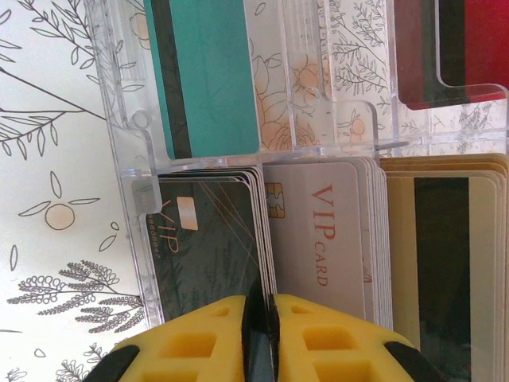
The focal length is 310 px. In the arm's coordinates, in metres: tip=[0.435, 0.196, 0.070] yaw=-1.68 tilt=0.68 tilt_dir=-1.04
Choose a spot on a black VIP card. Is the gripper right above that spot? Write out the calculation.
Black VIP card: at (202, 235)
Spot straight below the gripper: (260, 309)
Offset right in the picture ≈ -0.012 m
Offset up in the picture ≈ 0.022 m
Picture right, in the arm's axes = (cos(yaw), sin(yaw)) = (cos(-1.68), sin(-1.68)) = (-0.109, -0.994)
Picture up, in the arm's axes = (-sin(yaw), cos(yaw)) = (0.994, -0.109)
Move = offset right × picture right + offset up × picture up = -0.012 × (-0.109, -0.994) + 0.022 × (0.994, -0.109) = (0.023, 0.010) m
Target = tip + move = (0.435, 0.196) + (0.023, 0.010) = (0.458, 0.206) m
Length of the move = √(0.023² + 0.010²) = 0.025 m
Lined up (within 0.02 m)? 0.025 ≥ 0.02, so no
